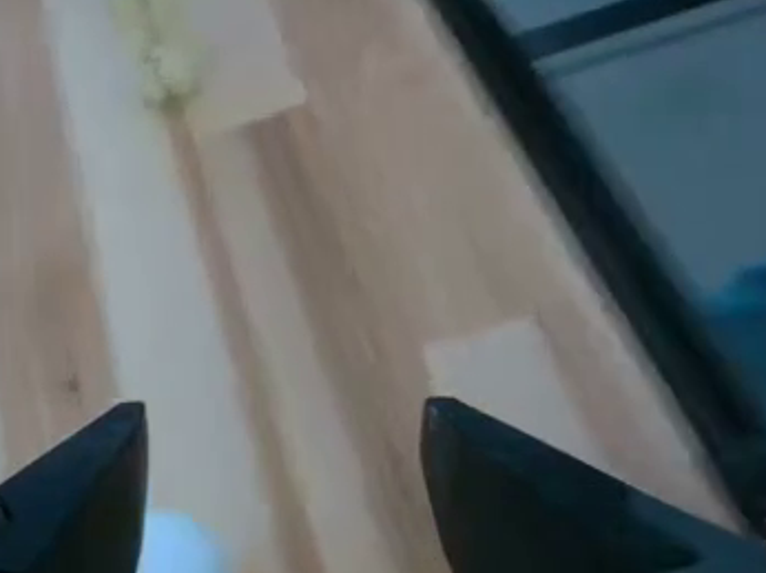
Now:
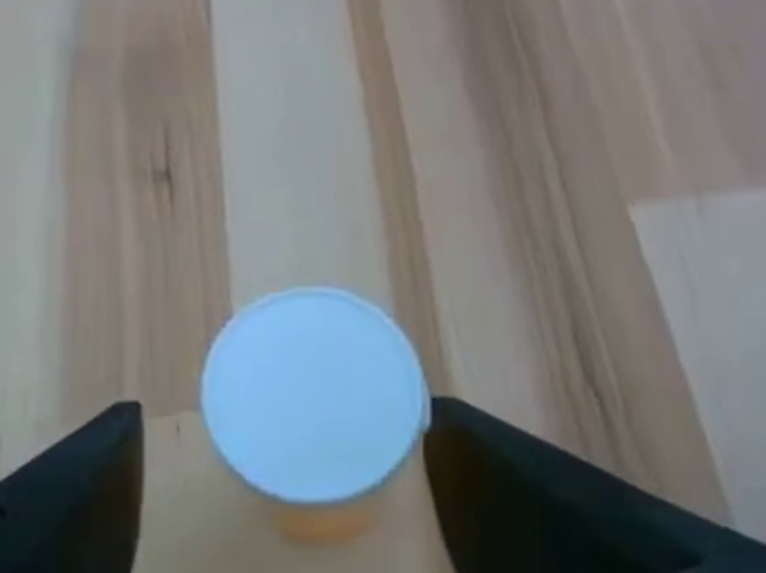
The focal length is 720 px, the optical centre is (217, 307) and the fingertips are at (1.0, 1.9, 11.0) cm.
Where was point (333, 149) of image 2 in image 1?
[196, 340]
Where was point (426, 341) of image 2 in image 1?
[279, 476]
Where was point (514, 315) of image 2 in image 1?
[343, 446]
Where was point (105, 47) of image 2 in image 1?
[9, 278]
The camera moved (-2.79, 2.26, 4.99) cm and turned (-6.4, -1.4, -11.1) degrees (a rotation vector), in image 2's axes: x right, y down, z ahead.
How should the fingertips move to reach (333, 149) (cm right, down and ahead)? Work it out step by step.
In image 1: (196, 340)
Lens distortion: small
With the camera's turn undone = (196, 340) rotated by (6.4, 1.4, 11.1) degrees = (215, 257)
Disparity in x = 215 - 333 = -118 px
Pixels from centre = 215 - 217 = -2 px
Depth = (focal length * move right - pixels from centre * move ahead) / disparity = (720 * (-2.79) - (-2) * 4.99) / (-118) = (-2008.8 - (-9.98)) / (-118) = -1998.82 / (-118) = 16.9 cm
Right of the camera = (x - centre x) * depth / focal length = (333 - 217) * 16.9 / 720 = 2.7 cm
Down from the camera = (y - centre y) * depth / focal length = (149 - 307) * 16.9 / 720 = -3.7 cm
From the fingertips = (right, down, depth) - fingertips = (2.7, -3.7, 16.9) - (1.0, 1.9, 11.0) = (1.7, -5.6, 5.9) cm
If I closed now, would that point be between the fingertips? no
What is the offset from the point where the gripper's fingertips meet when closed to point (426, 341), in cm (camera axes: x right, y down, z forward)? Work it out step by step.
In image 1: (279, 476)
Lens distortion: small
With the camera's turn undone = (279, 476) rotated by (6.4, 1.4, 11.1) degrees = (270, 404)
Disparity in x = 270 - 426 = -156 px
Pixels from centre = 270 - 217 = 53 px
Depth = (focal length * move right - pixels from centre * move ahead) / disparity = (720 * (-2.79) - 53 * 4.99) / (-156) = (-2008.8 - 264.47) / (-156) = -2273.27 / (-156) = 14.6 cm
Right of the camera = (x - centre x) * depth / focal length = (426 - 217) * 14.6 / 720 = 4.2 cm
Down from the camera = (y - centre y) * depth / focal length = (341 - 307) * 14.6 / 720 = 0.7 cm
From the fingertips = (right, down, depth) - fingertips = (4.2, 0.7, 14.6) - (1.0, 1.9, 11.0) = (3.2, -1.2, 3.6) cm
If I closed now, would that point be between the fingertips? no
